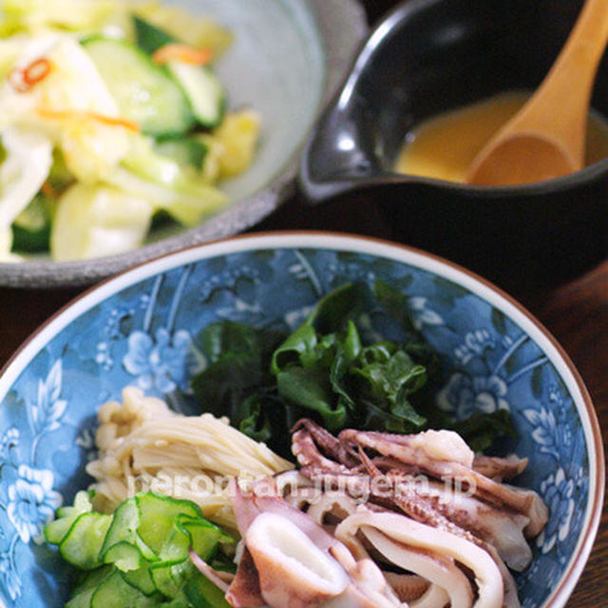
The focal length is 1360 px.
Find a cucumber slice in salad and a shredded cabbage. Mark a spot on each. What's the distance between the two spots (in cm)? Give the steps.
Cucumber slice in salad: pixel (141, 87), depth ≈ 41.7 cm
Shredded cabbage: pixel (98, 222), depth ≈ 39.3 cm
Offset across the image ≈ 4.4 cm
Depth offset = 41.7 − 39.3 = 2.4 cm
Distance = √(offset across the image² + depth offset²) = √(4.4² + 2.4²) = 5.0 cm
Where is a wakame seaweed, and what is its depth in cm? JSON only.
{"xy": [332, 372], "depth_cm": 32.1}
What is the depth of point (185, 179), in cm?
41.3
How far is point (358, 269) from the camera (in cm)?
33.5
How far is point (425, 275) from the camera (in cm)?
32.7
